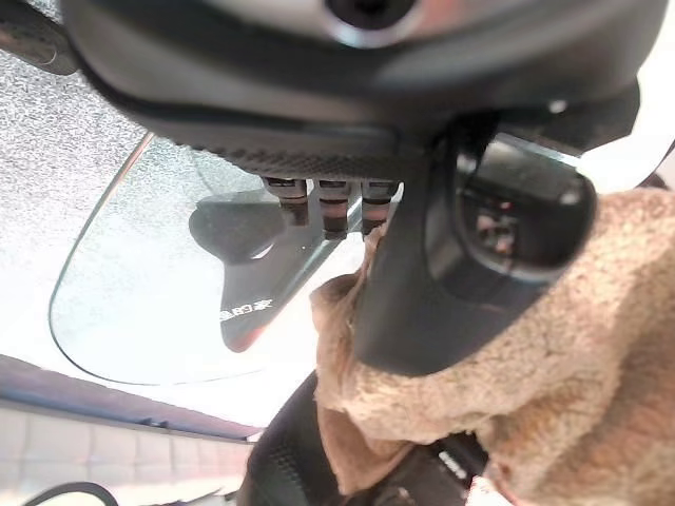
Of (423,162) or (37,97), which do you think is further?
(37,97)

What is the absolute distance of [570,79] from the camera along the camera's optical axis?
1.65 inches

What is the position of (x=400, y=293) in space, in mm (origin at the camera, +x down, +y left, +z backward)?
(7, -12, -77)

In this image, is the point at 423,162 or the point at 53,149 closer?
the point at 423,162

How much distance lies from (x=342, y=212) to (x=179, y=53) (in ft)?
0.364

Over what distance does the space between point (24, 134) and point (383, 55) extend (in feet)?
2.636

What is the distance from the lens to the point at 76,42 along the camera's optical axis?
0.043 metres

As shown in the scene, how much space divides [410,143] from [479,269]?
0.027 m

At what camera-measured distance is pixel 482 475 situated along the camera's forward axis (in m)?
0.123

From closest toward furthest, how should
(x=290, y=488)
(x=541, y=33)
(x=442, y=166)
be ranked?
(x=541, y=33)
(x=442, y=166)
(x=290, y=488)

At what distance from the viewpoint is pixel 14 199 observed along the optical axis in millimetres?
619

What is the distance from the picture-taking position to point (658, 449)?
93 millimetres

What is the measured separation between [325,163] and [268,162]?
1.4 cm

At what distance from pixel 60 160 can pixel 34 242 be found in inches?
8.30

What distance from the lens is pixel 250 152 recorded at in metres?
0.065

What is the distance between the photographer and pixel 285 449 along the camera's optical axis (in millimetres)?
182

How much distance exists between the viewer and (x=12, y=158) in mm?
575

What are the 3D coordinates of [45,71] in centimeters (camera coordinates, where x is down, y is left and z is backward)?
(-31.1, 48.7, -50.0)

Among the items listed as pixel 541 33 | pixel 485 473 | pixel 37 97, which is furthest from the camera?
pixel 37 97

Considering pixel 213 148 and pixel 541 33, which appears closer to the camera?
pixel 541 33

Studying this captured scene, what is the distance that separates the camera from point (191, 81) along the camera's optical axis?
0.047 meters

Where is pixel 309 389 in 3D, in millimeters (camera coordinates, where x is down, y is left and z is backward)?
(71, 25, -185)
